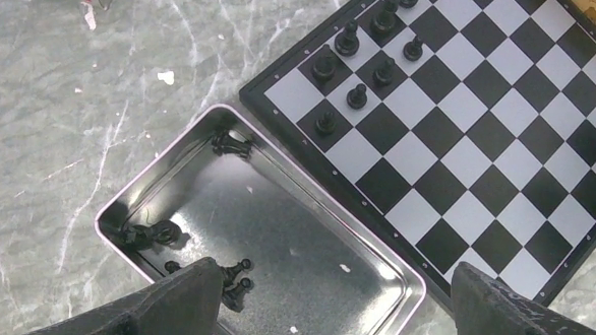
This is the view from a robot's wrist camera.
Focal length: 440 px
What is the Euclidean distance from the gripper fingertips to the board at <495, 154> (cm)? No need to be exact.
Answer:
Close to 25 centimetres.
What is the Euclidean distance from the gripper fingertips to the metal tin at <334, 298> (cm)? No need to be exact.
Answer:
Close to 19 centimetres.
